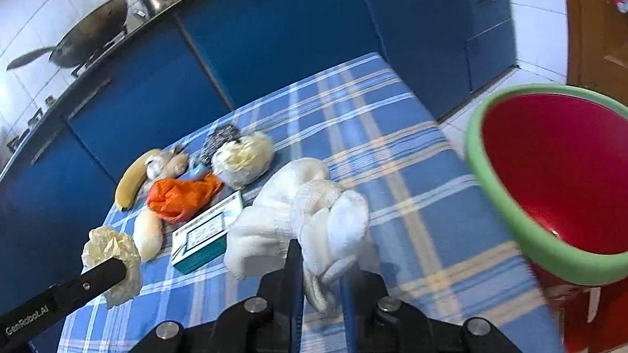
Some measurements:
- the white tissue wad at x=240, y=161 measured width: 5 cm.
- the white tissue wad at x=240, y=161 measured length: 7 cm.
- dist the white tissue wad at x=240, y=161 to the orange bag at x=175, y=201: 8 cm.
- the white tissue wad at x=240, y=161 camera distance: 29 cm.
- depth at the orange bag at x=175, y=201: 27 cm.
